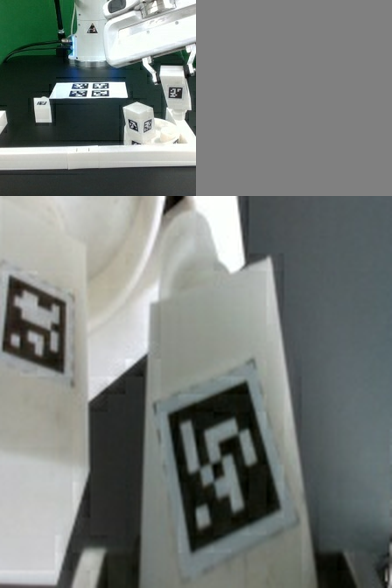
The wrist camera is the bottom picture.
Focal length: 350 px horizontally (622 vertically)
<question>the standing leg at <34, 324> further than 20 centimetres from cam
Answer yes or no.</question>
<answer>no</answer>
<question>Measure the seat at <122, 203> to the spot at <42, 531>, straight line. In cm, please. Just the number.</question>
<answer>9.6</answer>
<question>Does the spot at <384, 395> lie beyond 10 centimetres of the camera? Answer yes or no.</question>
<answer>yes</answer>
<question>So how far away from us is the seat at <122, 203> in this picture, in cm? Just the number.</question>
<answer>17.1</answer>
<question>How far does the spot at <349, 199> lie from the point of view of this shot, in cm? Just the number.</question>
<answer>22.7</answer>
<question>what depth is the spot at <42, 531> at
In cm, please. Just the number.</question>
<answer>12.0</answer>
